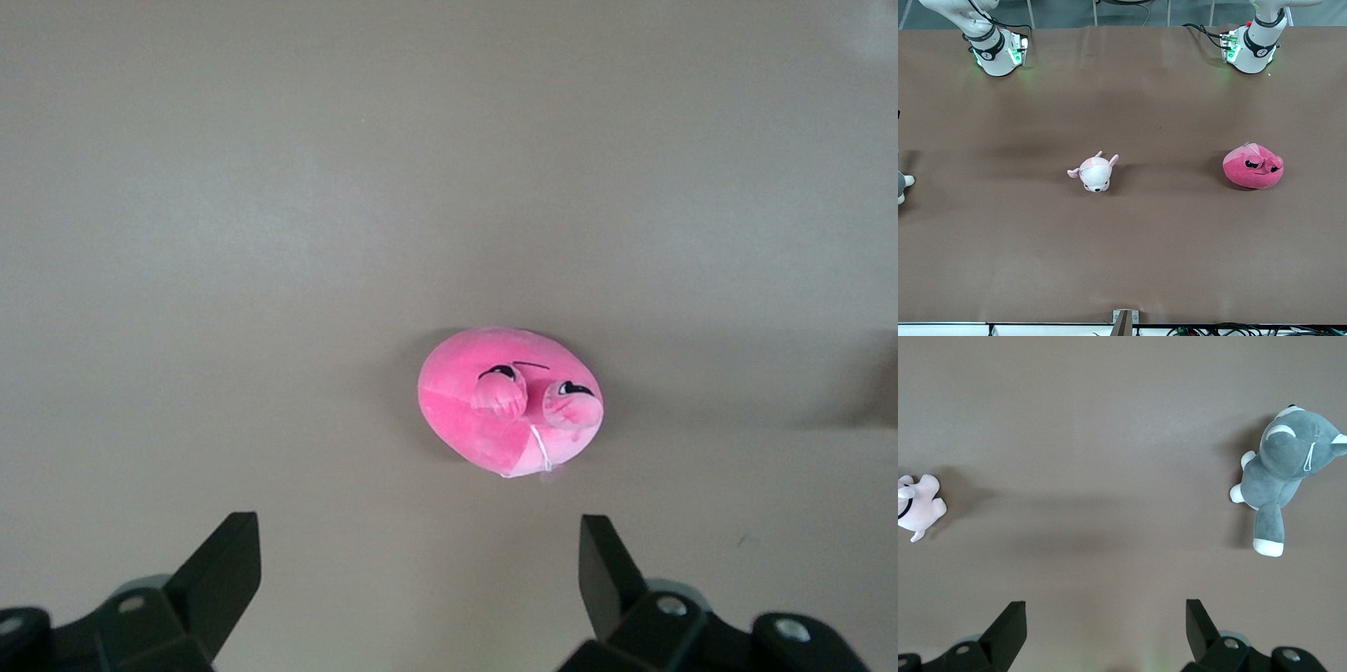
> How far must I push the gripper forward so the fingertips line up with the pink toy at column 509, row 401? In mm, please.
approximately 291 mm
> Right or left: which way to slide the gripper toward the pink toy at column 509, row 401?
right
